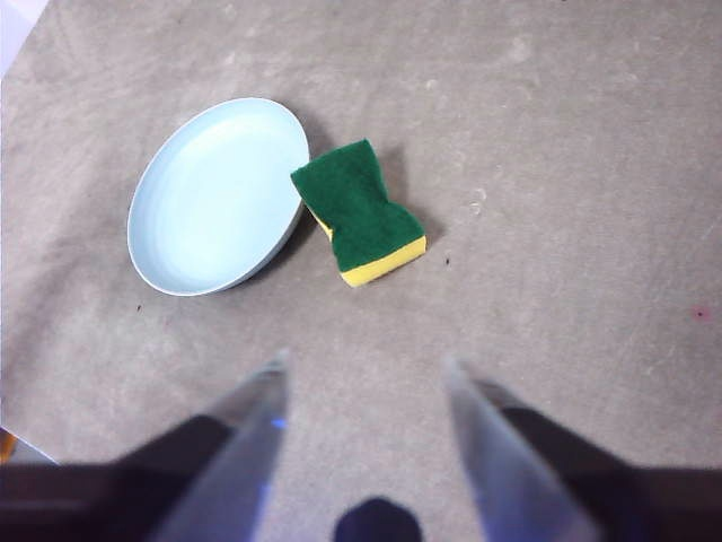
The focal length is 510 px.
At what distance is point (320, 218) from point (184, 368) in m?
0.183

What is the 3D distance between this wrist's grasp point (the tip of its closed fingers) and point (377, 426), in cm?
24.2

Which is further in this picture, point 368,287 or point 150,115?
point 150,115

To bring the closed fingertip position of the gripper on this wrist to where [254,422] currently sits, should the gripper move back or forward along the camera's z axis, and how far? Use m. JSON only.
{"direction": "back", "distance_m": 0.023}

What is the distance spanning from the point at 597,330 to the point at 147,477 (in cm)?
30.5

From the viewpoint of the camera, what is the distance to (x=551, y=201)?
0.357 meters

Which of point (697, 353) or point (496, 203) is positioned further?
point (496, 203)

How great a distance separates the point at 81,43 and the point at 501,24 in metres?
0.596

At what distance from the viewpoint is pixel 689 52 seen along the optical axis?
35.3cm

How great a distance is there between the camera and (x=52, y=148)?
0.645 metres

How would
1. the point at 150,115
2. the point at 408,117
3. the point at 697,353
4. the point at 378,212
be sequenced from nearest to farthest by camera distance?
the point at 697,353, the point at 378,212, the point at 408,117, the point at 150,115

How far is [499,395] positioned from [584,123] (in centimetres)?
31.7

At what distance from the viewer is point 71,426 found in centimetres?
46.6

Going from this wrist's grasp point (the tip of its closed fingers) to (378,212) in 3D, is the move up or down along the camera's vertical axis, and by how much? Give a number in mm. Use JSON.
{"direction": "up", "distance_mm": 71}

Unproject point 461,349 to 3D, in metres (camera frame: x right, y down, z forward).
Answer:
(0.063, 0.055, 0.347)

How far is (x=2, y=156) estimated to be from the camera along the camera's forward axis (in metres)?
0.689

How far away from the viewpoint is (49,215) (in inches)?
23.50

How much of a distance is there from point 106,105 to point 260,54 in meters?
0.224

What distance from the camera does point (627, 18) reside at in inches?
15.03

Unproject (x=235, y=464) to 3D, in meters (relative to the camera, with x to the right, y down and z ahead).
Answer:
(-0.024, 0.035, 0.092)

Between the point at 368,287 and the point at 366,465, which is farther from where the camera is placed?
the point at 368,287

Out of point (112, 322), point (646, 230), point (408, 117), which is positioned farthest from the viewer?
point (112, 322)

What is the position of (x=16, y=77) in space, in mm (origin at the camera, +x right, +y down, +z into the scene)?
(-529, -288, 760)

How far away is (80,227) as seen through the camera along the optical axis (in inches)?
22.19

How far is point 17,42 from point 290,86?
56.4 centimetres

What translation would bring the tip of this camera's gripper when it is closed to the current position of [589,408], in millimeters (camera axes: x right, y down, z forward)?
(129, 53, 180)

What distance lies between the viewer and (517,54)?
0.411 metres
